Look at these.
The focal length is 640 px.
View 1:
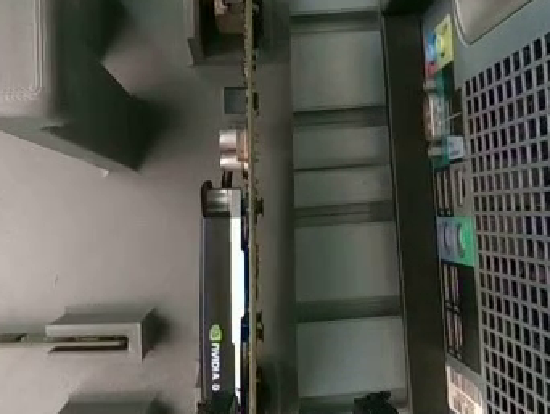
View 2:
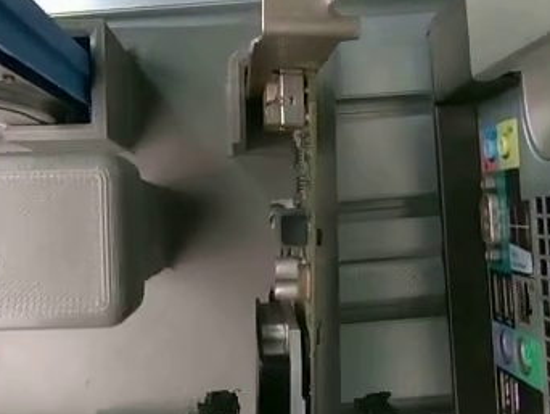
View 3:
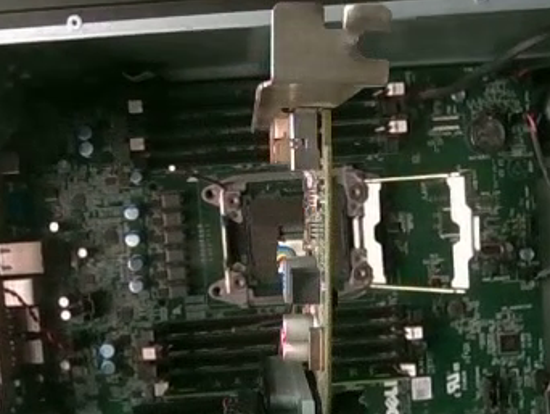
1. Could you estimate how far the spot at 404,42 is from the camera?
0.312 metres.
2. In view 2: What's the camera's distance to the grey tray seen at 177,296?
0.242 metres.
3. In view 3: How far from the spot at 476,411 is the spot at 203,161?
0.217 metres.
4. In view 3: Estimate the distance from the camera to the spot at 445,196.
0.369 metres.
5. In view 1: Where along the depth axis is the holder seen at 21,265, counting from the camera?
0.255 metres.
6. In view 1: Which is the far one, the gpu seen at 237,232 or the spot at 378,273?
The spot at 378,273.
